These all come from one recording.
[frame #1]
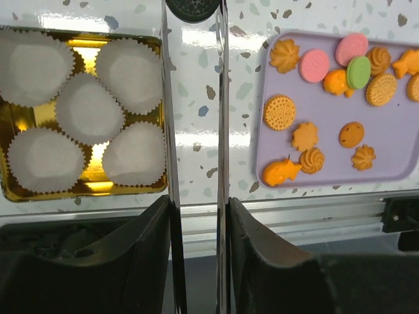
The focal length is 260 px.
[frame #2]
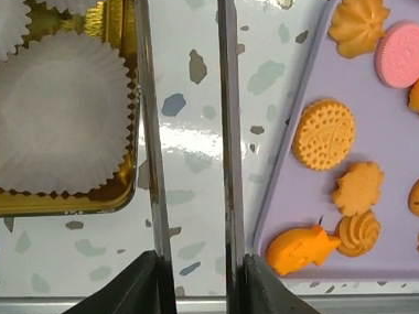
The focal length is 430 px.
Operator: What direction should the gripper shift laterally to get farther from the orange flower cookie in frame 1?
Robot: Left.
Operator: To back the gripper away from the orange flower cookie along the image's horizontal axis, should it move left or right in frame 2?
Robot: Left.
